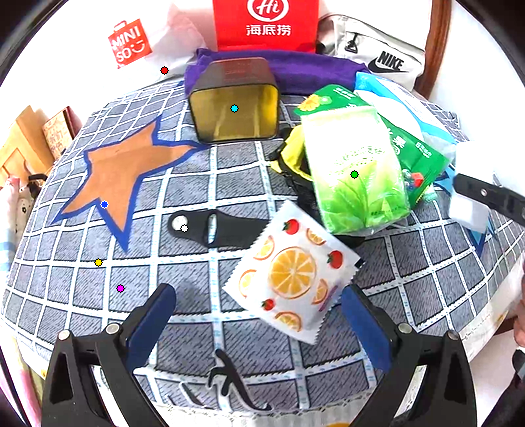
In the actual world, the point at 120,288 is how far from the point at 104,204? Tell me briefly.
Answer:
Roughly 8.8 centimeters in a straight line.
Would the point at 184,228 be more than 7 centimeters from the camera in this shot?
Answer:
Yep
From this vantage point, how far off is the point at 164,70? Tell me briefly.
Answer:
It's 27.7 centimeters away.
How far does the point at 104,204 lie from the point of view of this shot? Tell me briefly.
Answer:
It's roughly 14.8 centimeters from the lens.
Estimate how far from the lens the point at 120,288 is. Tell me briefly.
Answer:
11.3 centimeters from the camera.
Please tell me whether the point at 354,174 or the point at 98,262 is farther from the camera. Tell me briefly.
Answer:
Probably the point at 98,262.
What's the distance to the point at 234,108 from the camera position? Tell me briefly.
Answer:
It's roughly 15.5 centimeters from the lens.
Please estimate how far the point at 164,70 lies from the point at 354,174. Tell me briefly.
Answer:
I get 41.4 centimeters.
